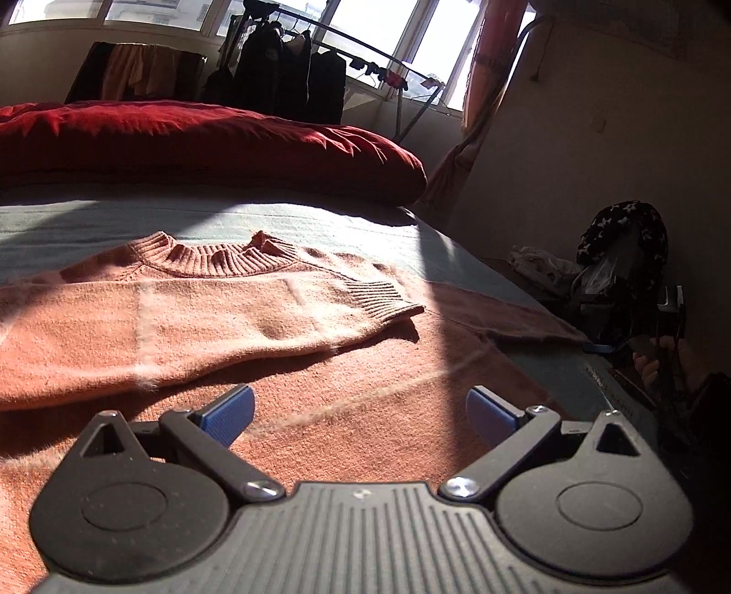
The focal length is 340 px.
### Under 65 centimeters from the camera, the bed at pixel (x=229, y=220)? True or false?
true

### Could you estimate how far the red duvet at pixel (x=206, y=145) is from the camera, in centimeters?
55.0 centimeters

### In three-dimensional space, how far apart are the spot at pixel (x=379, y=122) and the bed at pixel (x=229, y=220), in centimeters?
250.9 centimeters

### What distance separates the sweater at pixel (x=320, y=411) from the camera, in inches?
8.2 inches

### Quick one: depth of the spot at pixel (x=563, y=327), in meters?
0.599 meters

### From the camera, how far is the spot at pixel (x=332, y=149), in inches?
29.1 inches

